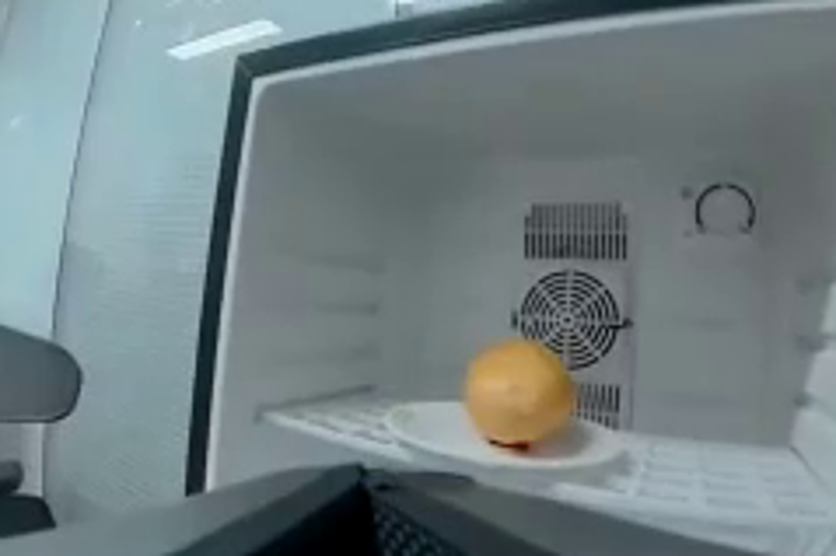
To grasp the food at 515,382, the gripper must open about 6.1 centimetres.
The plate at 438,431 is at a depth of 31.0 centimetres.
